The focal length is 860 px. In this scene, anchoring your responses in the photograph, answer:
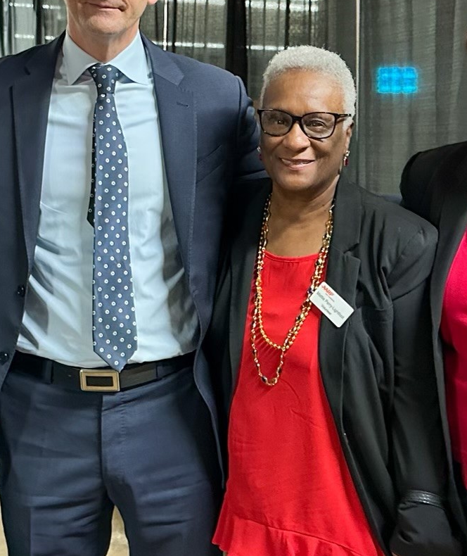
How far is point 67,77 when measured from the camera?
1812 mm

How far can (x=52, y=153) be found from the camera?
5.81 feet

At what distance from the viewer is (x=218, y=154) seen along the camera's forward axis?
1.85 m

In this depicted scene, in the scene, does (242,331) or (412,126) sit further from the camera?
(412,126)

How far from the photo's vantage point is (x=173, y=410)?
5.95 ft

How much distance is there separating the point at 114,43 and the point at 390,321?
797 mm

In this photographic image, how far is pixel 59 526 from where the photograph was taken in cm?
183

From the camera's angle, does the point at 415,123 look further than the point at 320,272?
Yes

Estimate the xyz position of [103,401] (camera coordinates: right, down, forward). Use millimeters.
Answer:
(-267, 251, 1759)

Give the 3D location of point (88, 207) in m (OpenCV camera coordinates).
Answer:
(-0.30, -0.15, 1.74)

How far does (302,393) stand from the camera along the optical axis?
161 cm

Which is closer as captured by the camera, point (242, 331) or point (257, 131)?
point (242, 331)

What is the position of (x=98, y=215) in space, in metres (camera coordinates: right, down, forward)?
(-0.27, -0.13, 1.71)

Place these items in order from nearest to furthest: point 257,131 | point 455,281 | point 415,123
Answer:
point 455,281, point 257,131, point 415,123

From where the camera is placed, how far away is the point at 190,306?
183 centimetres

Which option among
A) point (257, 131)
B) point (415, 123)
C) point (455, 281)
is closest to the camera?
point (455, 281)

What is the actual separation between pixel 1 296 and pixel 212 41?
7.38ft

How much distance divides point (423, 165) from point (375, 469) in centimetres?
63

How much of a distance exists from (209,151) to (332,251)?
40cm

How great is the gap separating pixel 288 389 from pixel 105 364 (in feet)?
1.27

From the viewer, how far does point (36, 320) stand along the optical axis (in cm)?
179

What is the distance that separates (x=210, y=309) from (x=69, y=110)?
0.51 m

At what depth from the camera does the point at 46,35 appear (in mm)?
5262
